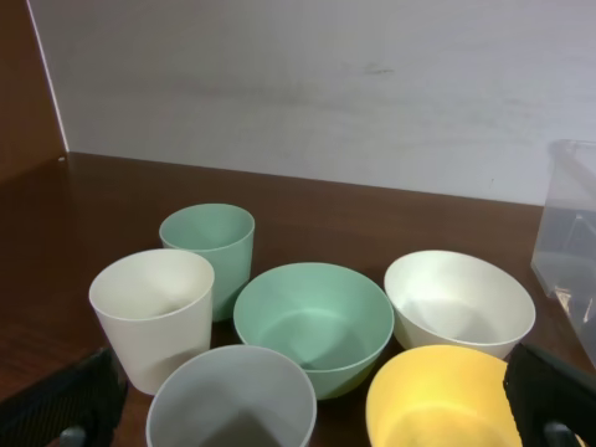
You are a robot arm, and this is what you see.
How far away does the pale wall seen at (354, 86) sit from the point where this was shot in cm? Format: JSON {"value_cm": 56.8}
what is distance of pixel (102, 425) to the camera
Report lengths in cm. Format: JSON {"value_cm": 8.8}
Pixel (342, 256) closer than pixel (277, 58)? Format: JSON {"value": true}
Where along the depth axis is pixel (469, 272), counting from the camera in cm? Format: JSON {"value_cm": 37.1}
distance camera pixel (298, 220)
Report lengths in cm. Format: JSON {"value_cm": 52.8}
